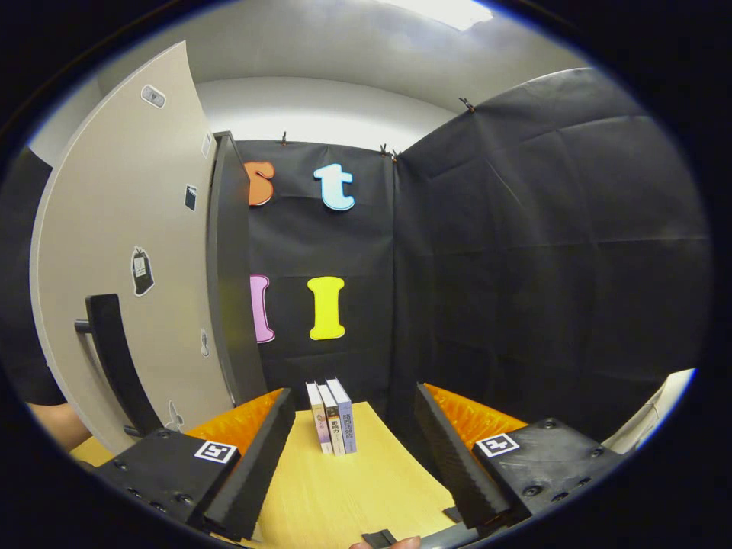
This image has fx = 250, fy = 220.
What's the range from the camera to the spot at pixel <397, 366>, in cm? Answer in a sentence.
The camera sees the spot at pixel <397, 366> at a depth of 105.9 centimetres.

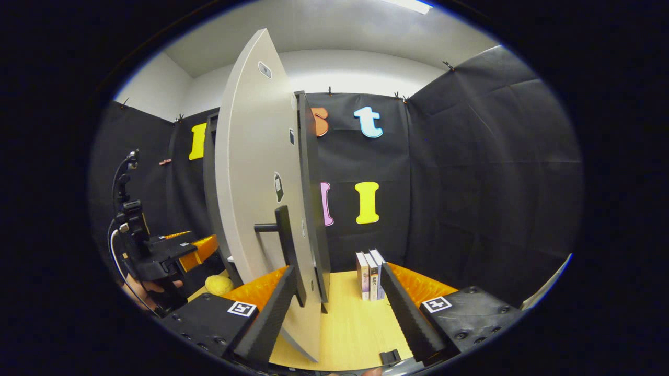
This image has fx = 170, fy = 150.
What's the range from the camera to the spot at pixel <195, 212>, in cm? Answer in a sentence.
The camera sees the spot at pixel <195, 212> at a depth of 76.4 centimetres.

